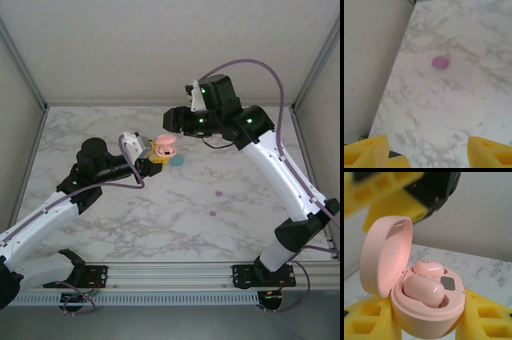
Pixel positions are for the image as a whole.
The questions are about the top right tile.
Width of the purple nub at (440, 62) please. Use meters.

My estimate is 0.064 m.

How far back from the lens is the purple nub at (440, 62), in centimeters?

53.2 cm, roughly.

